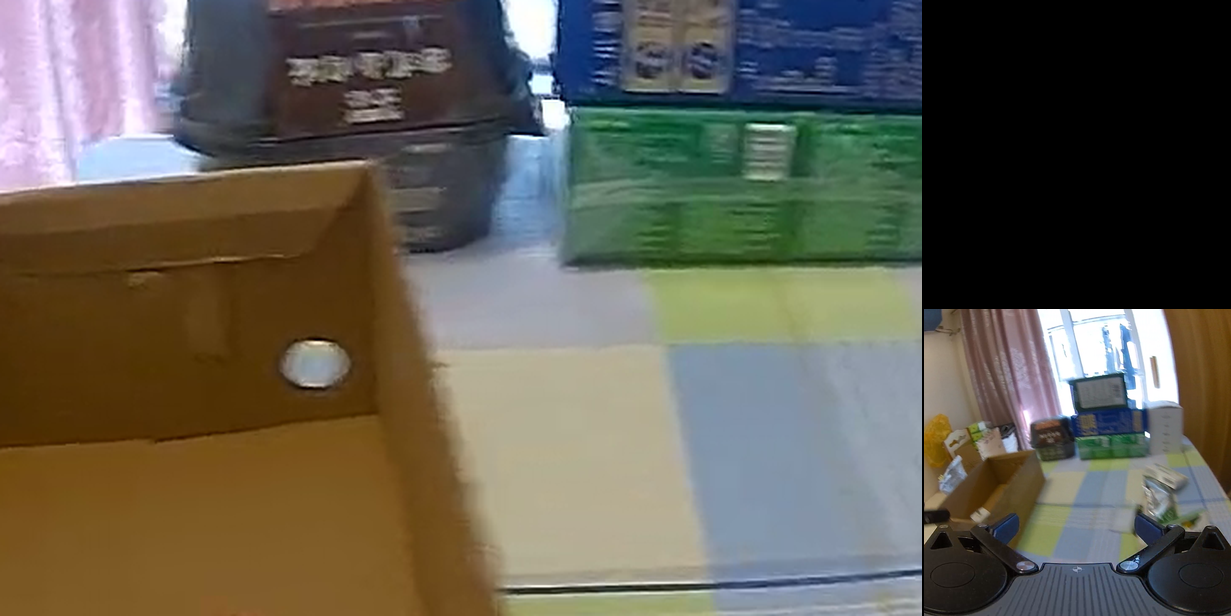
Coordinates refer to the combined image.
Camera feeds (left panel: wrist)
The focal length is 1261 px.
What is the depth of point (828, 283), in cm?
67.8
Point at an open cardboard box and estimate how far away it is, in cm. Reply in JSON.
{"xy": [26, 544], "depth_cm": 49.1}
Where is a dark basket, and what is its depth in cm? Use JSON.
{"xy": [354, 88], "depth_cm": 62.0}
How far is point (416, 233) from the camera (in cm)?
68.8
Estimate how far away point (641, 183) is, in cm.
65.6
